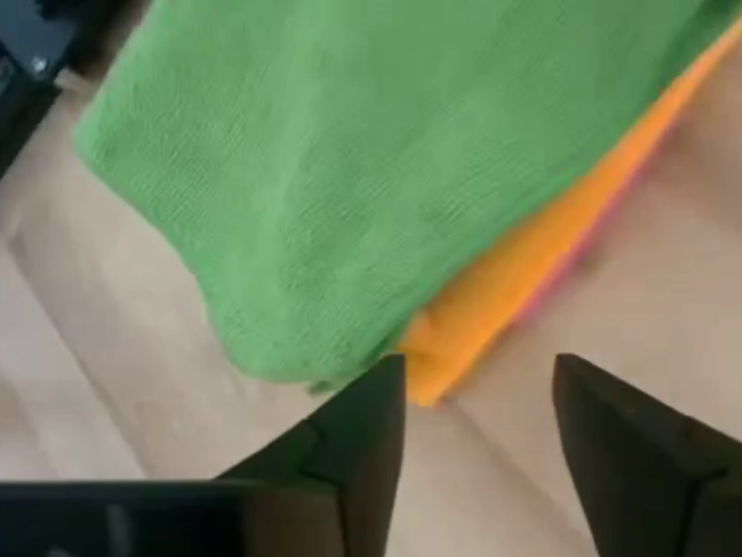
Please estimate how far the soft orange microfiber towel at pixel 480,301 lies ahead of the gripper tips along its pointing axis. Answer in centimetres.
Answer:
Approximately 7.2 cm.
